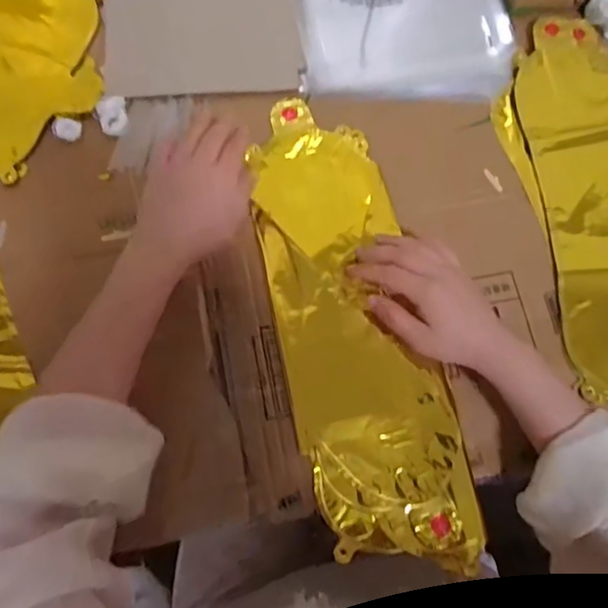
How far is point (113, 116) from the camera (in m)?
0.55
